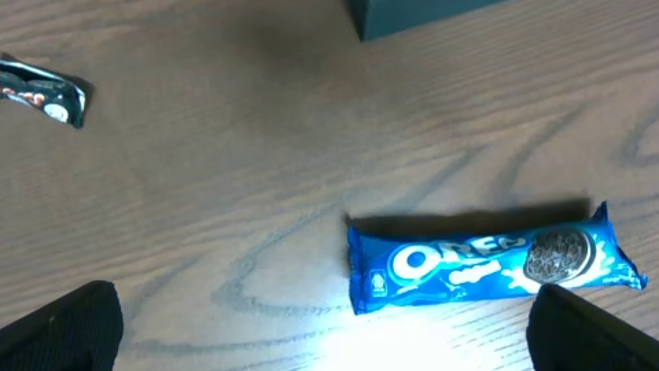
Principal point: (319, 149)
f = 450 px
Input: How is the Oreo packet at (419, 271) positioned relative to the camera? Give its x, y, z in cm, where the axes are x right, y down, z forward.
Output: (6.1, 7.6, 27.8)
